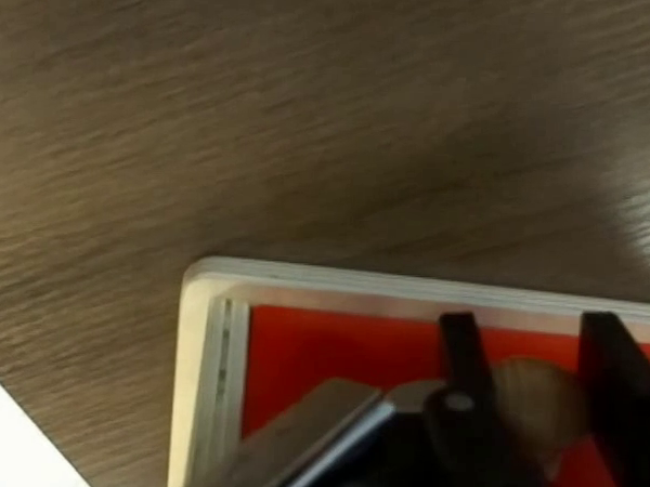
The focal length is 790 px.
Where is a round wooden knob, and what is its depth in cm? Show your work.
Position in the image: (537, 406)
Opposite edges: (518, 360), (568, 446)
Size in the image = sqrt((568 - 518)^2 + (446 - 360)^2) = 99 px
Actual size: about 2.0 cm
Distance from the camera = focal length * actual size / size in the image = 790 * 2.0 / 99 = 16.0 cm
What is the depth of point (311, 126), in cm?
18.0
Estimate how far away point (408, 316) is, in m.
0.20
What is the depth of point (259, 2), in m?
0.16
